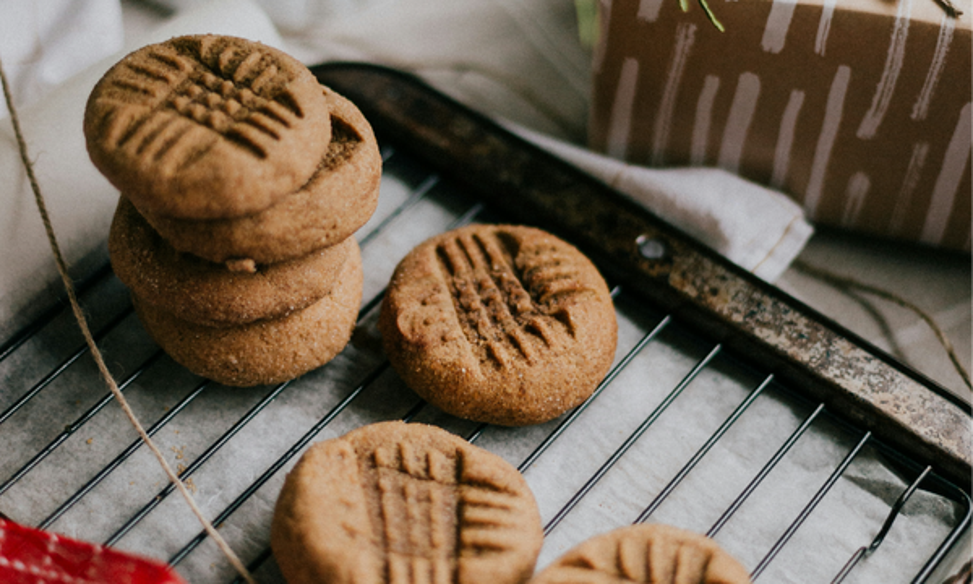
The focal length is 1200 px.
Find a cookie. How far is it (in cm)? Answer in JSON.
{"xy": [299, 210], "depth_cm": 25.7}
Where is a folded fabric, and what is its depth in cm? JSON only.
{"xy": [704, 206], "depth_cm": 34.7}
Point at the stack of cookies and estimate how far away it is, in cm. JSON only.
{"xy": [234, 205], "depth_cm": 24.6}
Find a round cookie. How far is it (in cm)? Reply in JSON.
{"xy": [208, 127], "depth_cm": 25.3}
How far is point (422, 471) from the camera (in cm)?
27.5
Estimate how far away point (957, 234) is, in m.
0.353
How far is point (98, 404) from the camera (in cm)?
30.5
